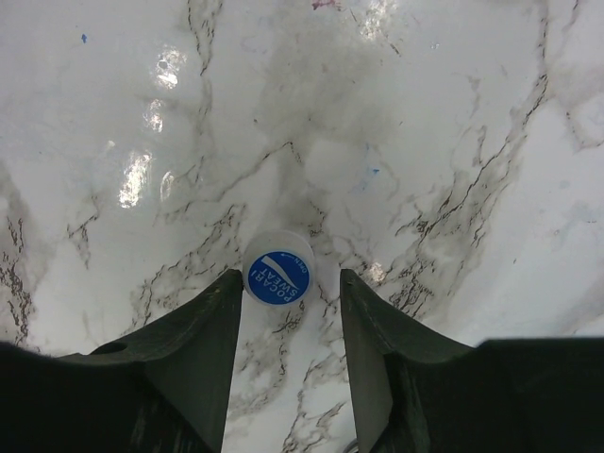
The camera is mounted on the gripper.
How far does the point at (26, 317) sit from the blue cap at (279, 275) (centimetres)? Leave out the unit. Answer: 12
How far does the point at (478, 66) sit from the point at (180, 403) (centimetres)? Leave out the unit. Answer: 14
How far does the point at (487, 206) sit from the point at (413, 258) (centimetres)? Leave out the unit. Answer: 4
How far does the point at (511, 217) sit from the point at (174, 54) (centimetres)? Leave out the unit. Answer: 15
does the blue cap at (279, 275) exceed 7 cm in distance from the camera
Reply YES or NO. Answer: YES
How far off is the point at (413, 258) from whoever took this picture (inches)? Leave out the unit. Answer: 6
